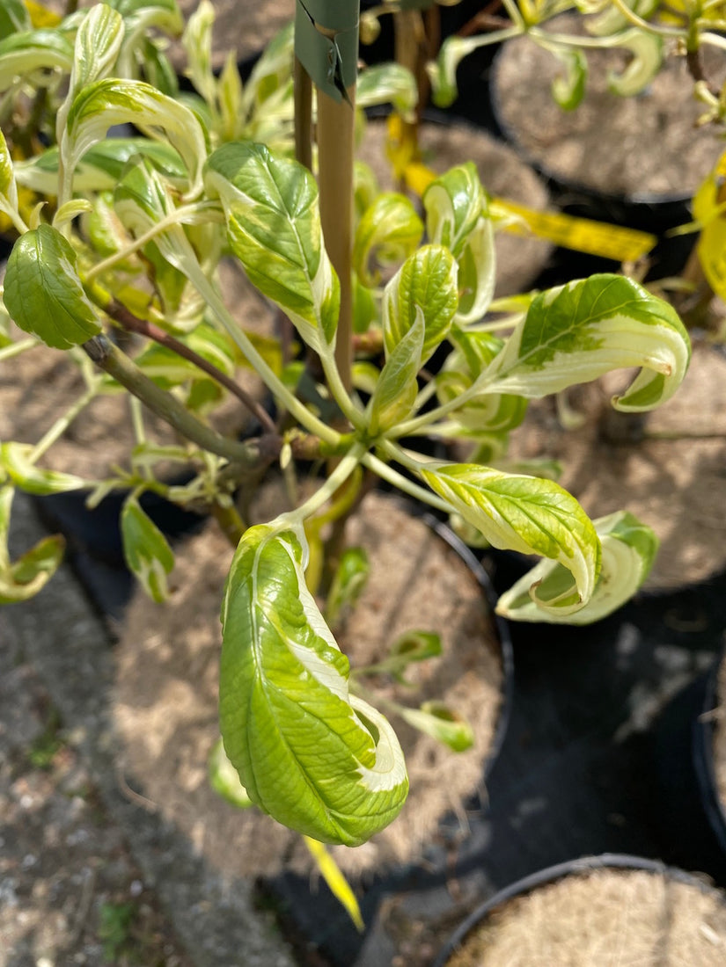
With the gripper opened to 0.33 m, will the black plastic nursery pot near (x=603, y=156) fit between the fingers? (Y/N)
Y

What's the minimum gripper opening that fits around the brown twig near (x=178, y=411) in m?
0.006 m

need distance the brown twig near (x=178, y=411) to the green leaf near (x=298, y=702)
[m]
0.105 m

